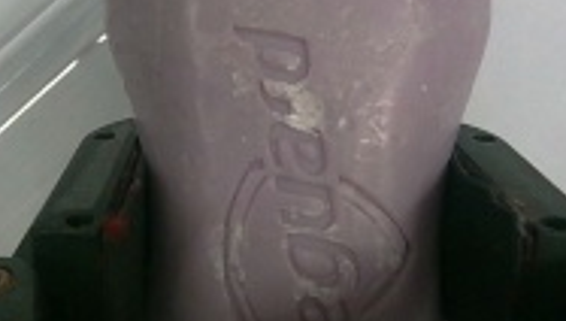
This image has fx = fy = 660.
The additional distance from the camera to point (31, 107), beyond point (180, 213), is 88 millimetres.
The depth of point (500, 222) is 74 millimetres.
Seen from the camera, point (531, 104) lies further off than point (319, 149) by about 97 millimetres.
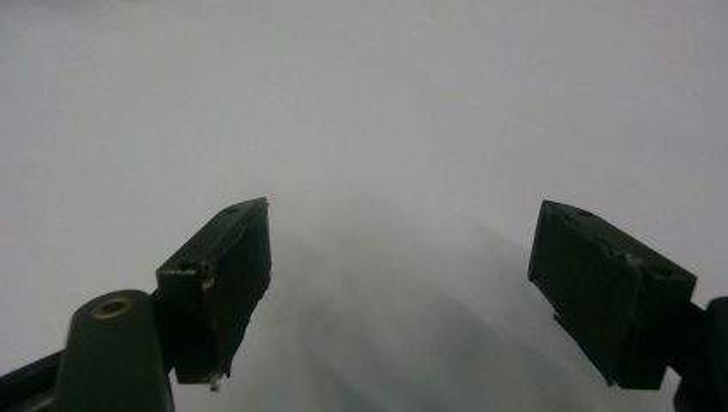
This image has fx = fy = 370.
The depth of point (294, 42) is 238 millimetres.
